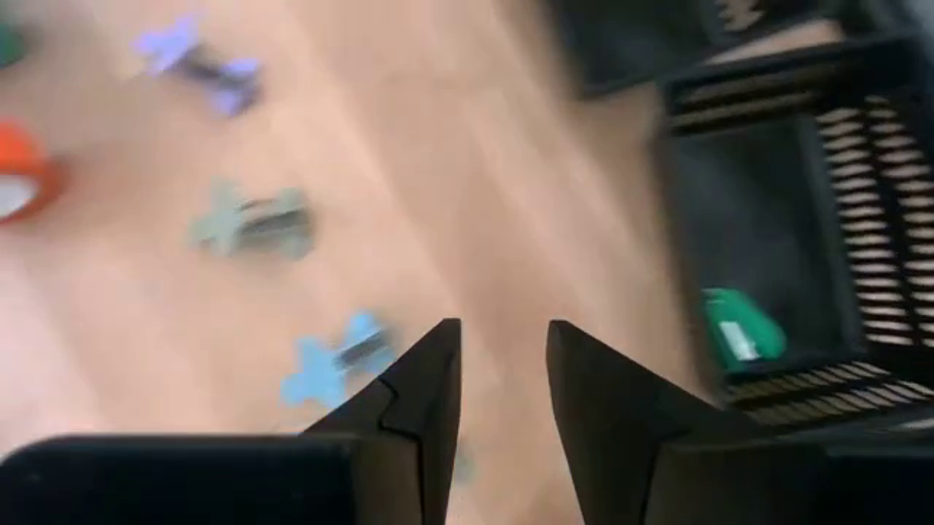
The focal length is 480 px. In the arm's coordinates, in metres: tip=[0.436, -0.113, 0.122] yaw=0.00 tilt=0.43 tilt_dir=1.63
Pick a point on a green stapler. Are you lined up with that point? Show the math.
Green stapler: pixel (742, 328)
Spot straight below the gripper: (493, 316)
Error right in the image ~ 0.121 m
Error up in the image ~ -0.005 m
Image right, in the arm's axes = (cos(yaw), sin(yaw)) = (cos(0.00), sin(0.00)) = (1.000, 0.000)
Image up, in the arm's axes = (-sin(yaw), cos(yaw)) = (0.000, 1.000)
Move = error right * image right + error up * image up = 0.121 * (1.000, 0.000) + (-0.005) * (0.000, 1.000) = (0.121, -0.005) m
Goal = tip + move = (0.436, -0.113) + (0.121, -0.005) = (0.557, -0.118) m
Distance to move = sqrt(0.121**2 + (-0.005)**2) = 0.121 m
Lined up (within 0.02 m)? 0.121 >= 0.02, so no
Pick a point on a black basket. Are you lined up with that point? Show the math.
Black basket: pixel (838, 190)
Spot straight below the gripper: (493, 316)
Error right in the image ~ 0.172 m
Error up in the image ~ 0.063 m
Image right, in the arm's axes = (cos(yaw), sin(yaw)) = (cos(0.00), sin(0.00)) = (1.000, 0.000)
Image up, in the arm's axes = (-sin(yaw), cos(yaw)) = (0.000, 1.000)
Move = error right * image right + error up * image up = 0.172 * (1.000, 0.000) + 0.063 * (0.000, 1.000) = (0.172, 0.063) m
Goal = tip + move = (0.436, -0.113) + (0.172, 0.063) = (0.608, -0.050) m
Distance to move = sqrt(0.172**2 + 0.063**2) = 0.183 m
Lined up (within 0.02 m)? 0.183 >= 0.02, so no
